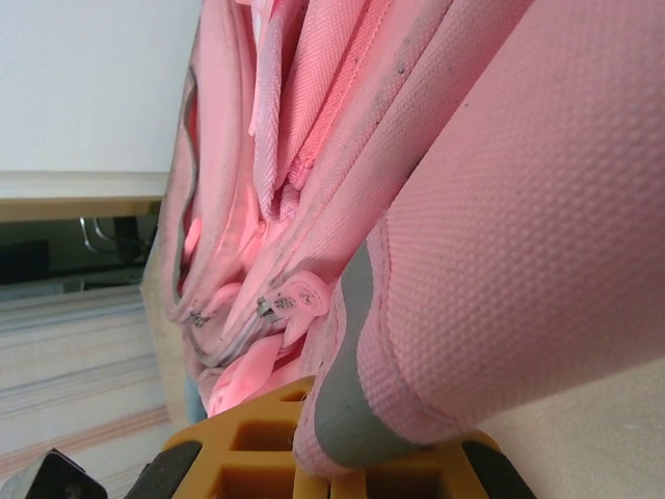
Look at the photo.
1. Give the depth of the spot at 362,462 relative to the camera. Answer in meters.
0.057 m
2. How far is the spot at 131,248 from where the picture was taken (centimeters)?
304.5 cm
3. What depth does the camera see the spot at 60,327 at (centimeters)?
75.7 cm
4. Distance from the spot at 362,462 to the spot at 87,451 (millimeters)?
820 mm
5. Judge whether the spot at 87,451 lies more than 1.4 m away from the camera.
no
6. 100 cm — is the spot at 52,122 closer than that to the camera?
yes
